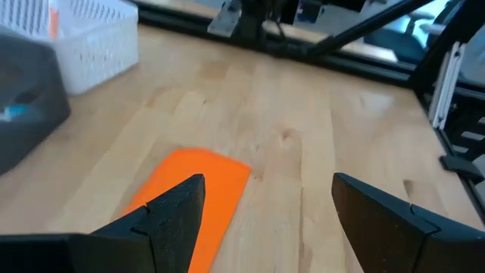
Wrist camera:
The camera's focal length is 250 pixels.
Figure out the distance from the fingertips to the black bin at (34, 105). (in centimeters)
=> 27.4
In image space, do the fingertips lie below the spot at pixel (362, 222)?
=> no
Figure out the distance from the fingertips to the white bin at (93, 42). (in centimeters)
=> 31.7
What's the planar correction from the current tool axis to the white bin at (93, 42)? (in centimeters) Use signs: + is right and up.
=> (-20.3, 6.5)
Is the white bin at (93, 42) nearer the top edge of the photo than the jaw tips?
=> yes
